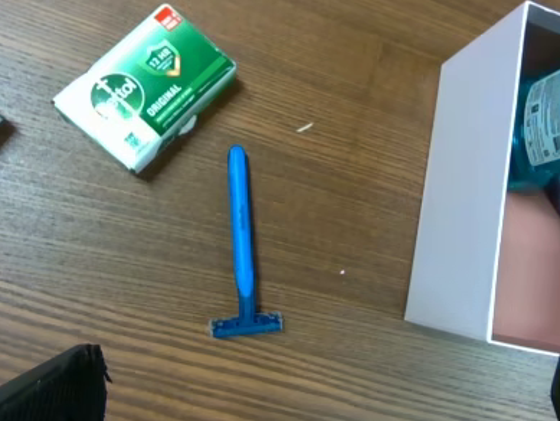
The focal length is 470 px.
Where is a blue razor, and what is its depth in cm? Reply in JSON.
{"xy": [252, 323], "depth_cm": 27.6}
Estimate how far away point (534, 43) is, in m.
0.298
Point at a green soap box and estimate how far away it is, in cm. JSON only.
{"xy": [134, 101], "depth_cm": 25.5}
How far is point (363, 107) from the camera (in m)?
0.326
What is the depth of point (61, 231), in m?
0.261
